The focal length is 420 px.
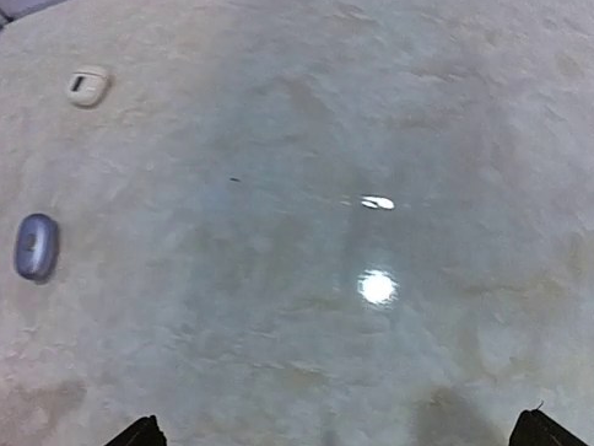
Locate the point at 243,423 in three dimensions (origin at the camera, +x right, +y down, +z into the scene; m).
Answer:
(-0.040, 0.140, 0.270)

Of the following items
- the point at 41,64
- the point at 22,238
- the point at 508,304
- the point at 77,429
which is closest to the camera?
the point at 508,304

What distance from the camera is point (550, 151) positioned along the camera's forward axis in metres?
0.27

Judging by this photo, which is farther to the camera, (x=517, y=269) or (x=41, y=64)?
(x=41, y=64)

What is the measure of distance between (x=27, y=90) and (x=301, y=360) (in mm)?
478

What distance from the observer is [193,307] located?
0.30 meters

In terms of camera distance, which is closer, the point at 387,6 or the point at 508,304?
the point at 508,304

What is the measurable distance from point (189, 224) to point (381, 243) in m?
0.15

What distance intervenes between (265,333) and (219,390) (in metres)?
0.06

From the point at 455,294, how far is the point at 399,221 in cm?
6.4

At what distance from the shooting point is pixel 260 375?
0.28 meters

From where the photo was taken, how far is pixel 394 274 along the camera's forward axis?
0.28 metres

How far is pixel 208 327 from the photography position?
29.7cm

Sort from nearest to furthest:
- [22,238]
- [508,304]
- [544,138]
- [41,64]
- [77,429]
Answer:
1. [508,304]
2. [544,138]
3. [77,429]
4. [22,238]
5. [41,64]

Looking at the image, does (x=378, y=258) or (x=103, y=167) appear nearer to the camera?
(x=378, y=258)

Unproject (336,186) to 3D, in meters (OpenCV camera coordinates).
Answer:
(0.029, -0.027, 0.304)

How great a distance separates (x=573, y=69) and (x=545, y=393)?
10.28 inches

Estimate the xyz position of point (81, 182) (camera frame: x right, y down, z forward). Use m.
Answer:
(-0.211, -0.040, 0.373)

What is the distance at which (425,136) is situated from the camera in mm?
298

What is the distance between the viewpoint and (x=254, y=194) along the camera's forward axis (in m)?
0.32

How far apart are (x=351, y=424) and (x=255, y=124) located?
9.42 inches

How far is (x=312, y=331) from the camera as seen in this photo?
277 millimetres

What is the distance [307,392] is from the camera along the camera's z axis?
266 millimetres
